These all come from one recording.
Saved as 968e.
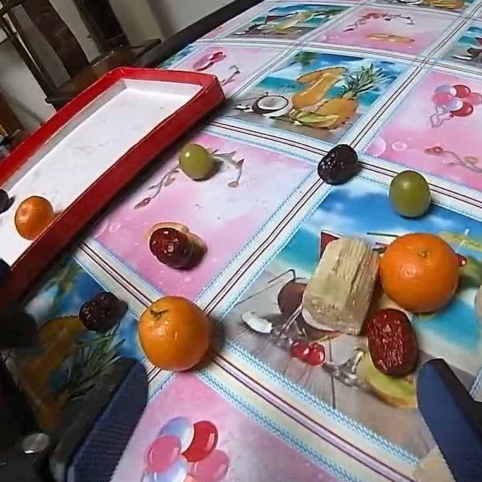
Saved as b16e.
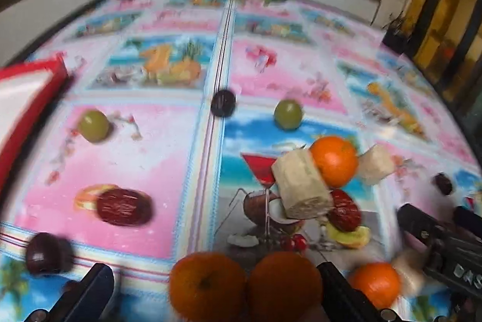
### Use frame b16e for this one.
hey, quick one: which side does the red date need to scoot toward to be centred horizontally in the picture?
Right.

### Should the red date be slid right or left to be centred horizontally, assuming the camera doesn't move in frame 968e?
Left.

